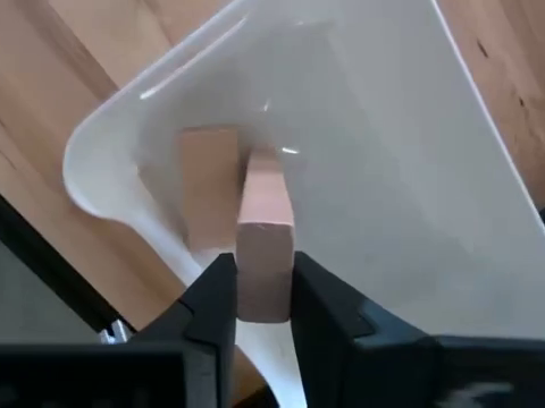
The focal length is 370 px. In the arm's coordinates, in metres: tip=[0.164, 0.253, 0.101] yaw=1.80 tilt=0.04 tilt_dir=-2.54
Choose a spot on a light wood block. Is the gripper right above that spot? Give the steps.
Light wood block: pixel (266, 255)
Where the gripper would land: (261, 267)
Gap right in the image: about 0.000 m
Gap up in the image: about 0.011 m
Image right, in the arm's axes = (cos(yaw), sin(yaw)) = (cos(1.80), sin(1.80)) = (-0.227, 0.974)
Image up, in the arm's axes = (-sin(yaw), cos(yaw)) = (-0.974, -0.227)
Move = gap right * image right + gap up * image up = 0.000 * (-0.227, 0.974) + 0.011 * (-0.974, -0.227) = (-0.011, -0.002) m
Target = tip + move = (0.164, 0.253) + (-0.011, -0.002) = (0.153, 0.251) m
Length of the move = sqrt((-0.011)^2 + (-0.002)^2) = 0.011 m
Lined up (within 0.02 m)? 0.011 < 0.02, so yes
